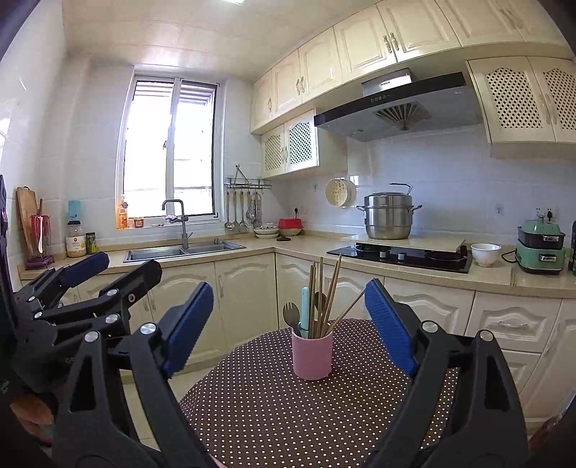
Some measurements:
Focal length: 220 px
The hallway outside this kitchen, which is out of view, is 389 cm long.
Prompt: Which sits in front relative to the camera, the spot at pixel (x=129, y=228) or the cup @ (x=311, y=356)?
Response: the cup @ (x=311, y=356)

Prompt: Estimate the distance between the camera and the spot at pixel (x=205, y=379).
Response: ~35.5 cm

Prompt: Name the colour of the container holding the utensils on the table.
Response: Pink

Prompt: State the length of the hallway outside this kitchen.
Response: The hallway is 389 cm long.

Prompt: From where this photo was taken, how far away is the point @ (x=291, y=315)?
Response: ~40.6 cm

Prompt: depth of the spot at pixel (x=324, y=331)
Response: ~40.8 cm

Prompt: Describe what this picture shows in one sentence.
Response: A black gripper is held in front of a dark polka-dot table with a container of utensils on it, in a kitchen with cream cabinets, a sink, a stove and a range hood.

